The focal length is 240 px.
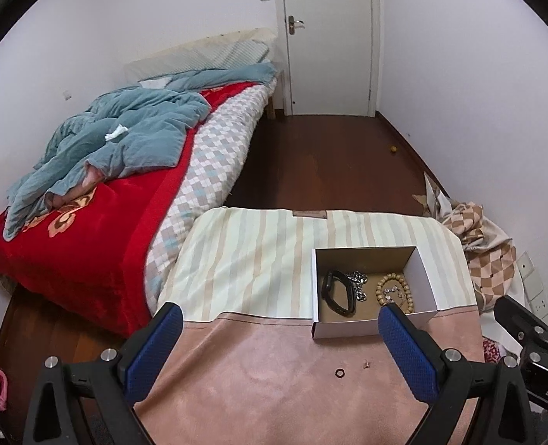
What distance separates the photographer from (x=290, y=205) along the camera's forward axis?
123.5 centimetres

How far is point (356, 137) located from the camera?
1790mm

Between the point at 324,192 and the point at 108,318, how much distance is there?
1160 mm

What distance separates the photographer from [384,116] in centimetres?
195.2

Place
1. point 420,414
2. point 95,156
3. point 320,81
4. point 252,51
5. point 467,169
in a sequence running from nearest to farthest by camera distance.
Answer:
point 420,414
point 95,156
point 467,169
point 252,51
point 320,81

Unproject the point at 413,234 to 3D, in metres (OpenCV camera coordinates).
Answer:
(0.293, 0.022, 0.439)

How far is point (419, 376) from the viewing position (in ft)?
0.19

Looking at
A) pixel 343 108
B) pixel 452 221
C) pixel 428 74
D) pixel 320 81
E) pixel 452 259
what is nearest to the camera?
pixel 452 259

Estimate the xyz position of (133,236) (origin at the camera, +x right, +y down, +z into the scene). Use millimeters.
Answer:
(-285, 26, 424)

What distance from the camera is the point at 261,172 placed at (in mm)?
1479

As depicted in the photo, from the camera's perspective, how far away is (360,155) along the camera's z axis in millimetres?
1575

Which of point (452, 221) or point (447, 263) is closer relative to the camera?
point (447, 263)

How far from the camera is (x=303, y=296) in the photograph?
0.37m

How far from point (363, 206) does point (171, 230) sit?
1.00m

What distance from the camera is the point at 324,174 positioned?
1424 mm

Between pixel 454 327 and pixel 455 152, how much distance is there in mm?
1104

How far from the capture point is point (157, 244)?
43.6 centimetres

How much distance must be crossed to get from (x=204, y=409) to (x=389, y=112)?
7.693 ft

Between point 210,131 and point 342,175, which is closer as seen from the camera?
point 210,131

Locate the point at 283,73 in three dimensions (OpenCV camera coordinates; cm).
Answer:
(8.0, -141.3, 193.8)

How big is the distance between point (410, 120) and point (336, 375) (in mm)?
1790

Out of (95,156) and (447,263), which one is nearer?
(447,263)

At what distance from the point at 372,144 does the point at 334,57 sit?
0.94m
